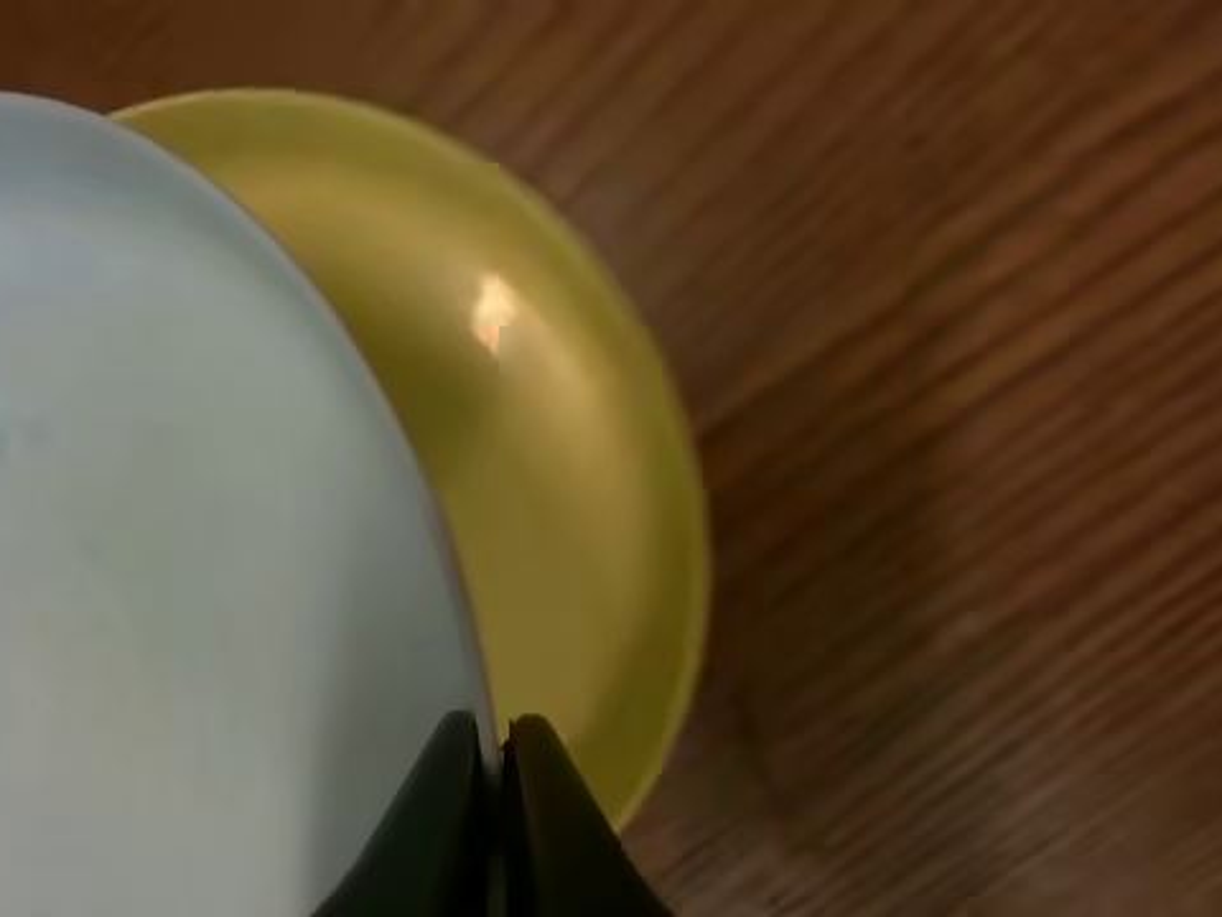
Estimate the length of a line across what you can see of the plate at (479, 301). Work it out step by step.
Real span ≈ 15.6 cm
Edges: (297, 92), (687, 705)
Apparent span = √((687 − 297)² + (705 − 92)²) = 727 px
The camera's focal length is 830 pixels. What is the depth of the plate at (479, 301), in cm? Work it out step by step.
Depth = focal length × real span ÷ apparent span = 830 × 15.6 ÷ 727 = 17.8 cm
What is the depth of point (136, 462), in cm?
11.8
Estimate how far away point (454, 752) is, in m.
0.081
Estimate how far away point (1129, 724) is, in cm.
16.3
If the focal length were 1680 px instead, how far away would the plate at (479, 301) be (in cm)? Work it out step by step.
Depth = focal length × real span ÷ apparent span = 1680 × 15.6 ÷ 727 = 36.0 cm
